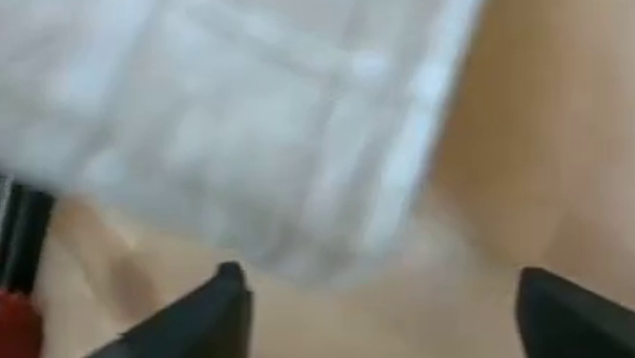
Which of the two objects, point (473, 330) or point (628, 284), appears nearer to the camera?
point (628, 284)

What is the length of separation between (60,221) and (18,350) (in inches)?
3.91

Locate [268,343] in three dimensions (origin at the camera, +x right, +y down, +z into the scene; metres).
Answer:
(-0.019, 0.065, 0.226)

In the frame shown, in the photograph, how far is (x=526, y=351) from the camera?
9.8 centimetres

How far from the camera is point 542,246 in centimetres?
14.2

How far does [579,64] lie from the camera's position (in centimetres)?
14.3

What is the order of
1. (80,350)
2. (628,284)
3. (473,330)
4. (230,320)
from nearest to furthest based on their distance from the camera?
(230,320)
(628,284)
(473,330)
(80,350)

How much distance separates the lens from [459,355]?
15.6 centimetres

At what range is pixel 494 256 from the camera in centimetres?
15.2

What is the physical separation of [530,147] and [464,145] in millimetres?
22

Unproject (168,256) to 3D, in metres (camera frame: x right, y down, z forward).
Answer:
(-0.078, 0.041, 0.306)

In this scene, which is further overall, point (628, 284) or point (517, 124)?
point (517, 124)

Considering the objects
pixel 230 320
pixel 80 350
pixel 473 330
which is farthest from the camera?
pixel 80 350

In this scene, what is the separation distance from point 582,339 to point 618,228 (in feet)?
0.195

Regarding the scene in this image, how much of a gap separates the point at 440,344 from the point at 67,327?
1.086 ft

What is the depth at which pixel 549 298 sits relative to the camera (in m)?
0.089

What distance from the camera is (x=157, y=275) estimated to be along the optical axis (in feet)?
1.024

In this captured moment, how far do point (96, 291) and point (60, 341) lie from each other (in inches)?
2.64

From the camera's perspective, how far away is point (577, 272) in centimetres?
13.4

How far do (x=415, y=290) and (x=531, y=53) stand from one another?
76 mm

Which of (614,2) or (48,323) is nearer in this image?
(614,2)

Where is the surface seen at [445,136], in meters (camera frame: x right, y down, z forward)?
(0.039, -0.013, 0.173)

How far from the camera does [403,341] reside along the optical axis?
173 mm
